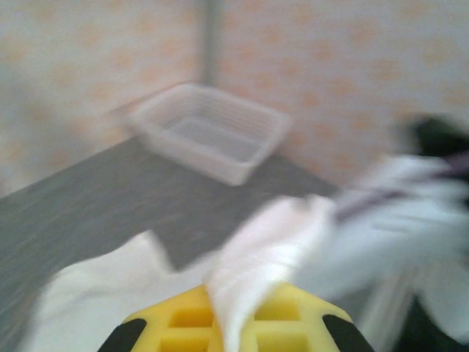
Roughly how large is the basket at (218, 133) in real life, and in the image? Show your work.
Real size ≈ 35.8 cm
Opposite edges: (140, 105), (270, 154)
Size in pixels = √((270 - 140)² + (154 - 105)²) = 139 px
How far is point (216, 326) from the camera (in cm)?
6.2
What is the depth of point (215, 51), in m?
0.855
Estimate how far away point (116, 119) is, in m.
0.749
